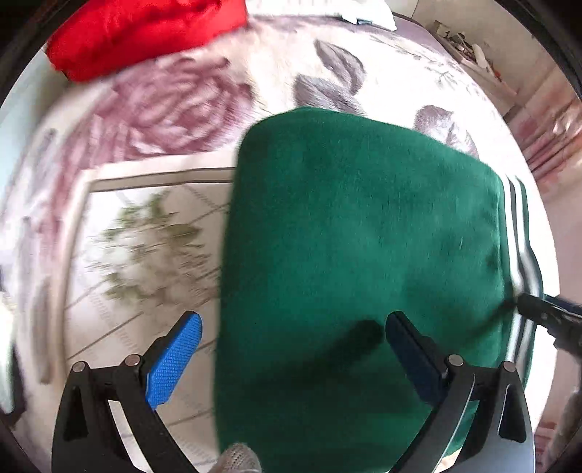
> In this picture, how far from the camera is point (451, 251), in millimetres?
115 mm
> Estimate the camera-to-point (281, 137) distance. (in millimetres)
125 mm
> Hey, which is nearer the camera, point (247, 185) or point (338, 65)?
Point (247, 185)
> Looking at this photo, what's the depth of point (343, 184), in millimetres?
119 mm
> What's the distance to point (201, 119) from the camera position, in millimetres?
239 mm
